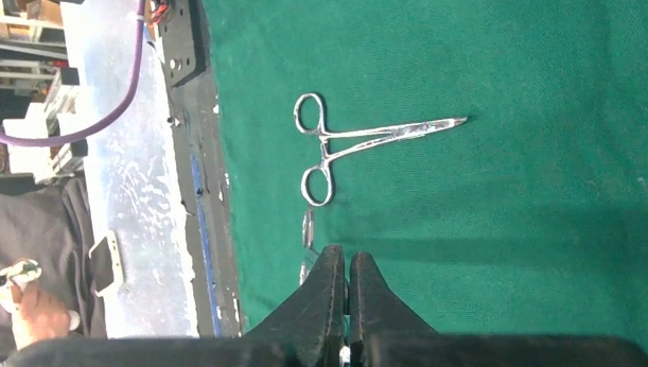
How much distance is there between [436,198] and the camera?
0.197 m

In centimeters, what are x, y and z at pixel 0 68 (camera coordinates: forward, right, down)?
(408.6, -271.1, -96.3)

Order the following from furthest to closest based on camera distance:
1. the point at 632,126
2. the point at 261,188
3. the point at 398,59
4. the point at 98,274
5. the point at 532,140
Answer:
the point at 98,274 > the point at 261,188 > the point at 398,59 > the point at 532,140 > the point at 632,126

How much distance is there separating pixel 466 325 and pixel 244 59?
23.0 centimetres

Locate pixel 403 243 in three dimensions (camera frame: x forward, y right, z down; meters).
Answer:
(0.215, 0.038, 0.029)

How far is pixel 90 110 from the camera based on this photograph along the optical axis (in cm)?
73.9

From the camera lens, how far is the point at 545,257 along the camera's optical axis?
157mm

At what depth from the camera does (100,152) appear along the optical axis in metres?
0.712

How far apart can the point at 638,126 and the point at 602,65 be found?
0.022m

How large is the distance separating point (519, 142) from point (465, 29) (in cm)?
5.0

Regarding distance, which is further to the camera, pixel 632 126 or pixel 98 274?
pixel 98 274

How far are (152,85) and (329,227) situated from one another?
12.18 inches

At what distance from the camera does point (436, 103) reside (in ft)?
0.631

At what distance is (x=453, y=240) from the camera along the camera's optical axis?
191 millimetres

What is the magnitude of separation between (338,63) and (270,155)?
90mm

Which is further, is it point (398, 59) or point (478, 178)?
point (398, 59)

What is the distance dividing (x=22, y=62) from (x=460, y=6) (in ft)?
15.429

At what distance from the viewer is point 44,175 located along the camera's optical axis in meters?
1.007

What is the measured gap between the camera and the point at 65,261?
991 millimetres

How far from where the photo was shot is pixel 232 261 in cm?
37.5

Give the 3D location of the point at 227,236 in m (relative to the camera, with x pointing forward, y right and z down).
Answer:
(0.383, -0.079, 0.044)

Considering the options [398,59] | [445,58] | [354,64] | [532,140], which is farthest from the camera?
[354,64]

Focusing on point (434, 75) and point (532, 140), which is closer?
point (532, 140)
